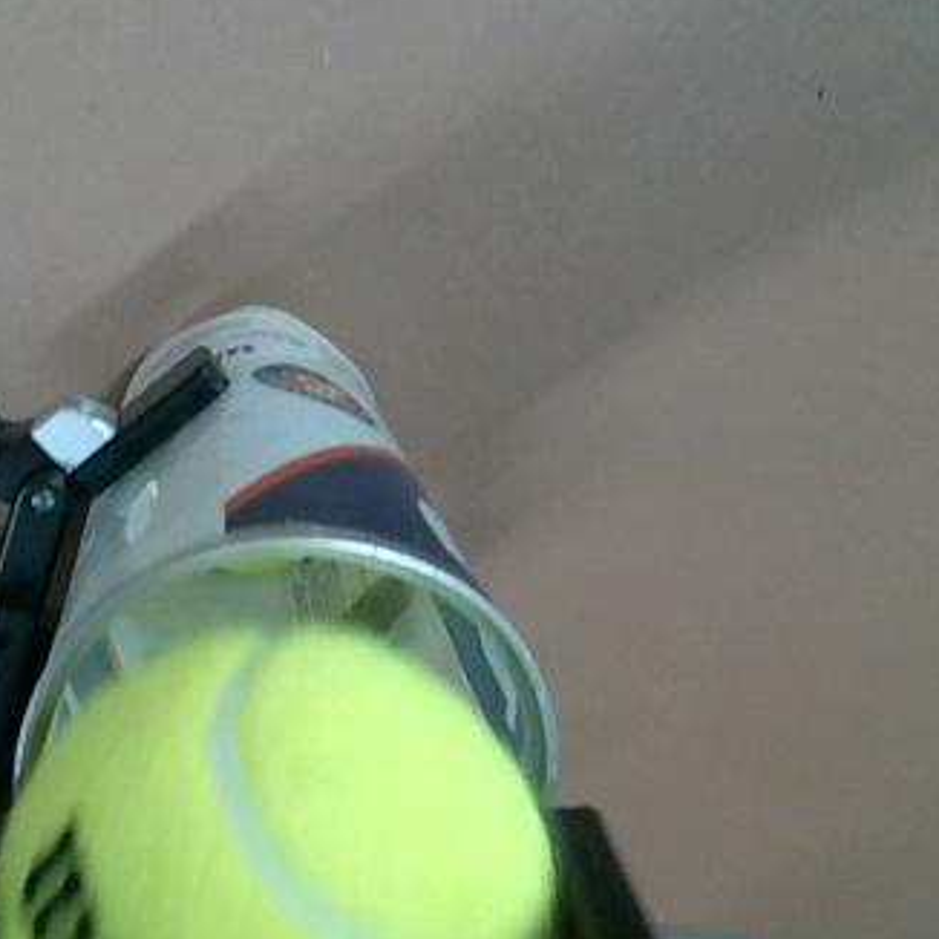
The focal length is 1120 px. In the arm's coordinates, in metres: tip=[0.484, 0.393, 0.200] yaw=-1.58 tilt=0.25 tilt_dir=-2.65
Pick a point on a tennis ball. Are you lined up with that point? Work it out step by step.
Tennis ball: pixel (272, 888)
Going straight down, the gripper lands at: (242, 426)
Error right in the image ~ -0.003 m
Error up in the image ~ 0.029 m (measured in the arm's xy plane; from this camera angle, the point appears below the landing spot)
Image right, in the arm's axes = (cos(yaw), sin(yaw)) = (cos(-1.58), sin(-1.58)) = (-0.009, -1.000)
Image up, in the arm's axes = (-sin(yaw), cos(yaw)) = (1.000, -0.009)
Move = error right * image right + error up * image up = -0.003 * (-0.009, -1.000) + 0.029 * (1.000, -0.009) = (0.029, 0.003) m
New position = tip + move = (0.484, 0.393) + (0.029, 0.003) = (0.513, 0.396) m
Distance to move = sqrt(0.029**2 + 0.003**2) = 0.029 m
Lined up (within 0.02 m)? 0.029 >= 0.02, so no
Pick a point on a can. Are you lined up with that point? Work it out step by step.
Can: pixel (272, 493)
Going straight down, the gripper lands at: (242, 426)
Error right in the image ~ 0.002 m
Error up in the image ~ 0.043 m (measured in the arm's xy plane; from this camera angle, the point appears below the landing spot)
Image right, in the arm's axes = (cos(yaw), sin(yaw)) = (cos(-1.58), sin(-1.58)) = (-0.009, -1.000)
Image up, in the arm's axes = (-sin(yaw), cos(yaw)) = (1.000, -0.009)
Move = error right * image right + error up * image up = 0.002 * (-0.009, -1.000) + 0.043 * (1.000, -0.009) = (0.043, -0.002) m
New position = tip + move = (0.484, 0.393) + (0.043, -0.002) = (0.527, 0.391) m
Distance to move = sqrt(0.043**2 + (-0.002)**2) = 0.043 m
Lined up (within 0.02 m)? 0.043 >= 0.02, so no
